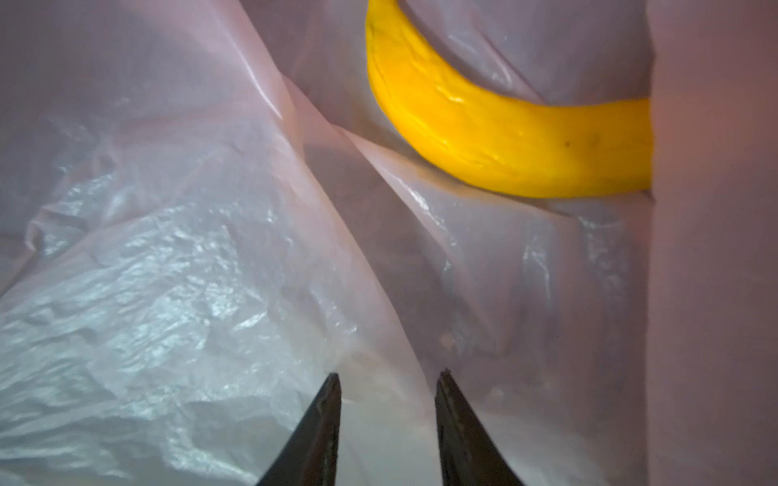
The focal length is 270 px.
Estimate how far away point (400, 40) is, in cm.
10.1
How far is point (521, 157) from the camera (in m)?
0.098
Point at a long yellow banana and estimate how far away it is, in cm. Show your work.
Position in the image: (517, 147)
Opposite edges: (367, 66), (650, 178)
Apparent size = sqrt((650 - 367)**2 + (178 - 66)**2) = 304 px
Real size ~ 11.0 cm
Depth = focal length * real size / apparent size = 270 * 11.0 / 304 = 9.8 cm
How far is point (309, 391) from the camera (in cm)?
13.3
